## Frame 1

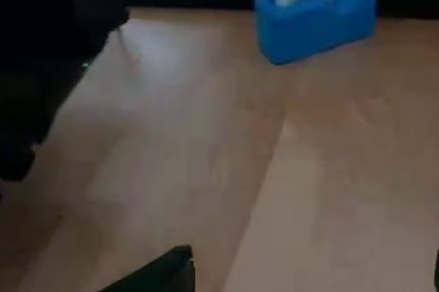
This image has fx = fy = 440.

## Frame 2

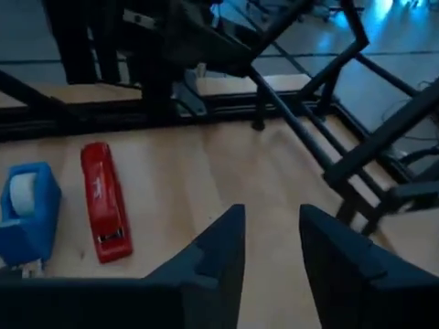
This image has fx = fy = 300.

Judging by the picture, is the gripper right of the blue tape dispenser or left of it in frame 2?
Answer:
right
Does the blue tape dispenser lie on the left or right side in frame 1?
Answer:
right
